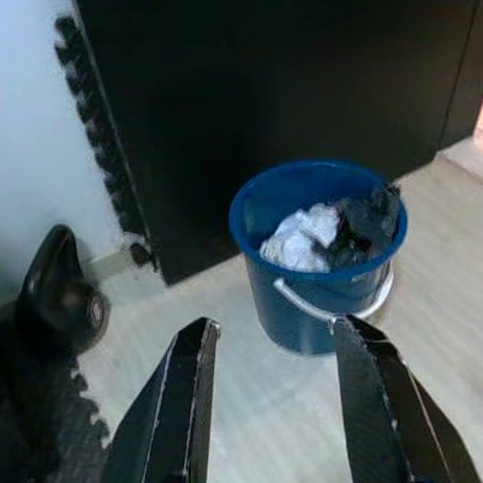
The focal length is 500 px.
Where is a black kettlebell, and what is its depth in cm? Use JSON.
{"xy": [58, 290], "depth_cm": 91.4}
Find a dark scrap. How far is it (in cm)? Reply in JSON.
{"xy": [368, 219], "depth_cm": 87.3}
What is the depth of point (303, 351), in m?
0.962
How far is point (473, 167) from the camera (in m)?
1.324
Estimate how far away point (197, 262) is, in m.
1.116
